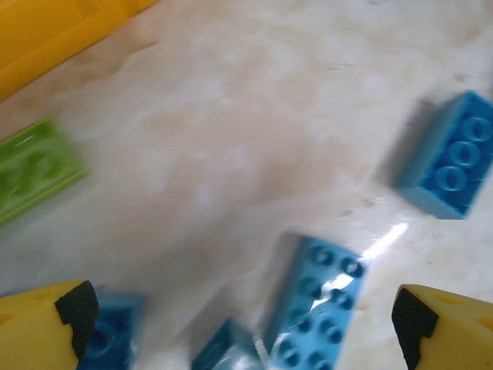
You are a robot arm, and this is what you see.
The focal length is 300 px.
A person stands in front of the camera, facing it. Which of their hands, right or left, is nearer to the lime green flat brick seen at (35, 166)? Answer: Right
If a person looks straight into the lens, is the lime green flat brick seen at (35, 166) on their left side relative to the smaller blue brick seen at (223, 351)? Answer: No
If a vertical line is drawn on the image halfway between the smaller blue brick seen at (223, 351) and the loose blue studded plastic brick seen at (316, 308), is the loose blue studded plastic brick seen at (316, 308) to its left or right? Answer: Right
